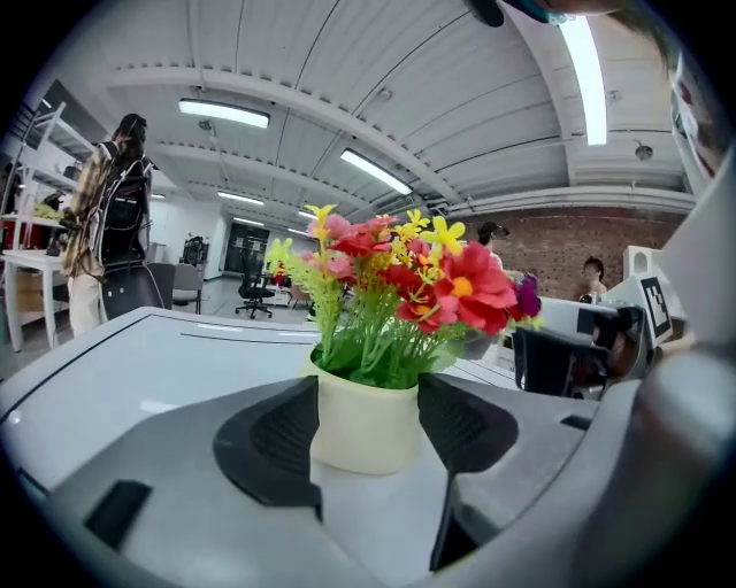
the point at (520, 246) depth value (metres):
2.170
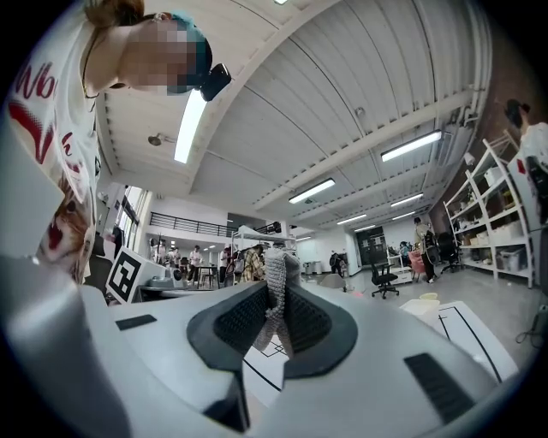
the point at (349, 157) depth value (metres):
2.092
